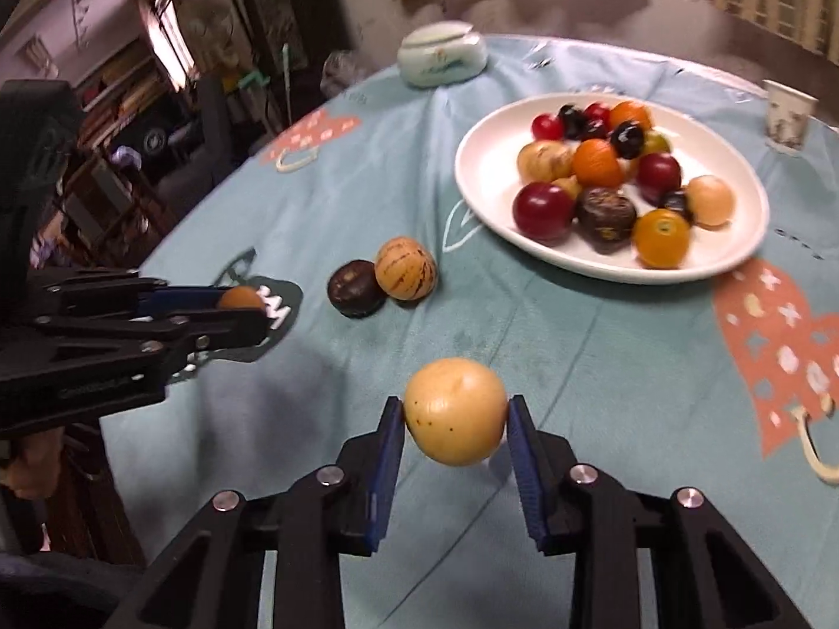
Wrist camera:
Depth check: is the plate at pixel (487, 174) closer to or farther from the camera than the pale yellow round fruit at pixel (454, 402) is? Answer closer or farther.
farther
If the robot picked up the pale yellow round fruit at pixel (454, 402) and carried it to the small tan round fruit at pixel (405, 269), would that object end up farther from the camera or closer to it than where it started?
farther
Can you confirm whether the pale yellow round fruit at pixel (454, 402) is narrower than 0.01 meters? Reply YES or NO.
NO
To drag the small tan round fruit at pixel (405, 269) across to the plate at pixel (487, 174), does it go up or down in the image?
up
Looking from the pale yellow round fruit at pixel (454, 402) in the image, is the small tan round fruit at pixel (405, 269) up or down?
up
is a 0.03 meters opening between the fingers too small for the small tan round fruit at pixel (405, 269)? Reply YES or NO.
YES
